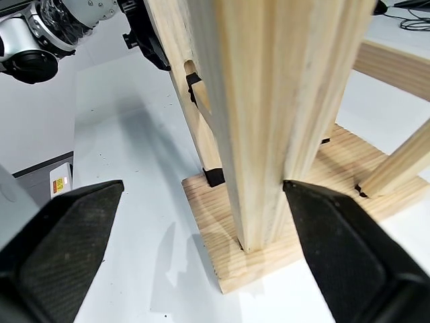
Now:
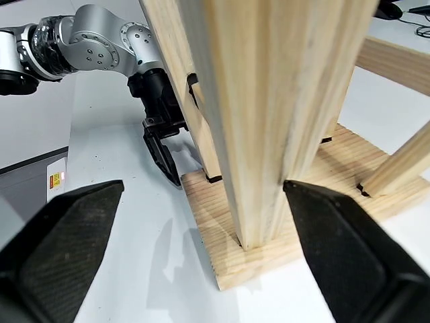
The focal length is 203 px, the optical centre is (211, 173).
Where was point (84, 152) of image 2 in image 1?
[89, 152]
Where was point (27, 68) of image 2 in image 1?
moved
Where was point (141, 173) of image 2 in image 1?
[144, 169]
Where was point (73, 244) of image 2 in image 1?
on the gripper
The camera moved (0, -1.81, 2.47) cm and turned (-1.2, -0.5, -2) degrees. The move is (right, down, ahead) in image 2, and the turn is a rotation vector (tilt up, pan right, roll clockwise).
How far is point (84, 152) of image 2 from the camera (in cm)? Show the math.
In image 1: (89, 152)
Lens distortion: small
Corrected for the turn = (89, 152) rotated by (1.2, 0.5, 2) degrees = (92, 144)
Shift in x = 92 - 84 = 8 px, too small to triangulate
Estimated depth ≈ 36.0 cm
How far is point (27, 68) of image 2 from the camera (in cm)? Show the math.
In image 1: it moved, so can't triangulate
Estimated depth ≈ 25.9 cm
